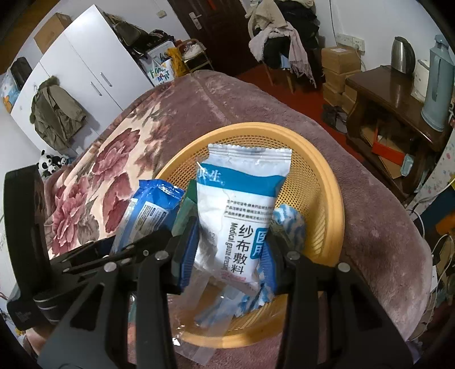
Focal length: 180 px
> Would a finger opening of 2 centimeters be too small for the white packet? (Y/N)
Y
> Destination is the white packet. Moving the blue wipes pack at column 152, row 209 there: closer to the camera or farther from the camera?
closer
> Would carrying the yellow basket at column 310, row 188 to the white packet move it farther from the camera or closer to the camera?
closer
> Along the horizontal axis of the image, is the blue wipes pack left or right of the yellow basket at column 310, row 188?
left
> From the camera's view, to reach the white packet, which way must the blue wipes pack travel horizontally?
right
